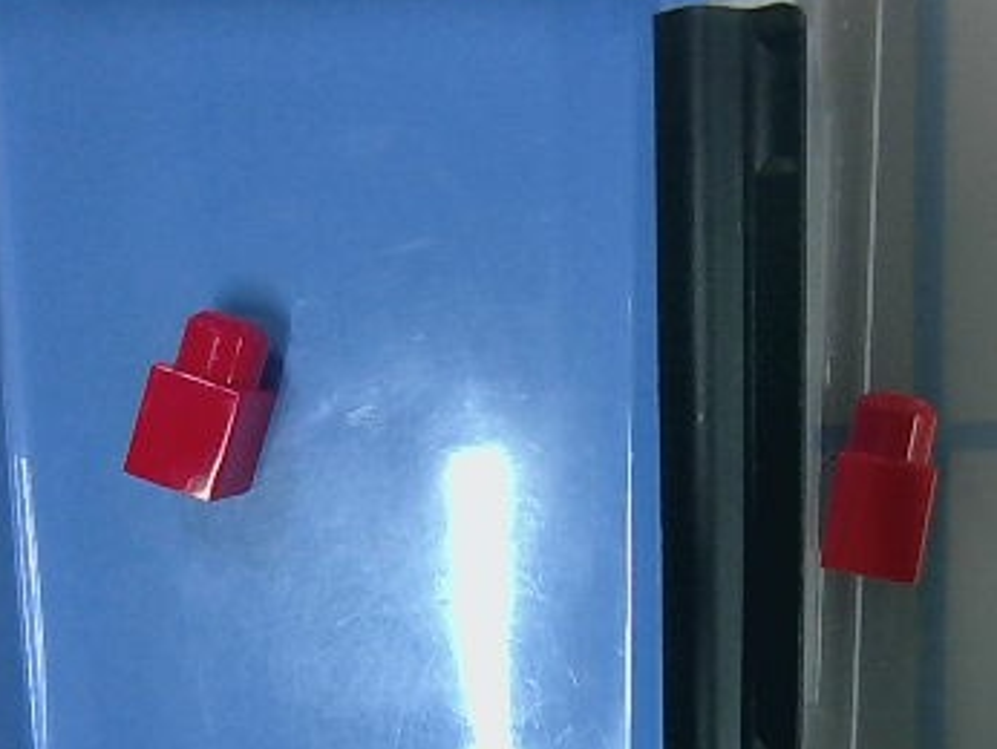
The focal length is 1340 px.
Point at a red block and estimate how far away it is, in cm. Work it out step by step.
Location: (206, 410)
Opposite edges: (184, 491), (230, 319)
Apparent size = sqrt((230 - 184)^2 + (491 - 319)^2) = 178 px
True size ≈ 5.7 cm
Distance from the camera = focal length * true size / apparent size = 1340 * 5.7 / 178 = 42.9 cm
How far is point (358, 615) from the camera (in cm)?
46.2
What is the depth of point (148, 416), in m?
0.421
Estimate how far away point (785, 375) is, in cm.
26.6
